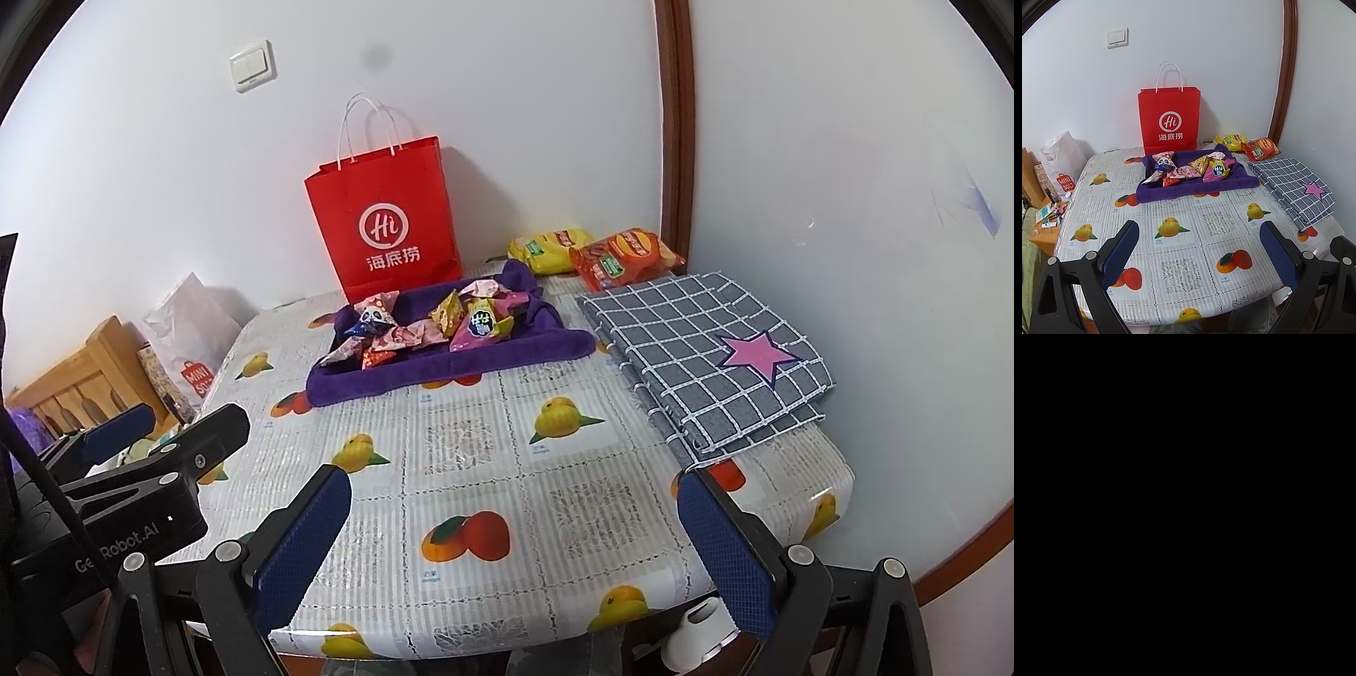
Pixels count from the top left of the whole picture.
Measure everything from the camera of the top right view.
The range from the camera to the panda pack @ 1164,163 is 21.7 in.
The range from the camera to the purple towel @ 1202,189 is 18.5 in.
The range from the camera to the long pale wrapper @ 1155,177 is 18.5 in.
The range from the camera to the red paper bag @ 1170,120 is 22.8 in.
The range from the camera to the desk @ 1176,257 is 12.1 in.
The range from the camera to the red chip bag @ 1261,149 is 25.5 in.
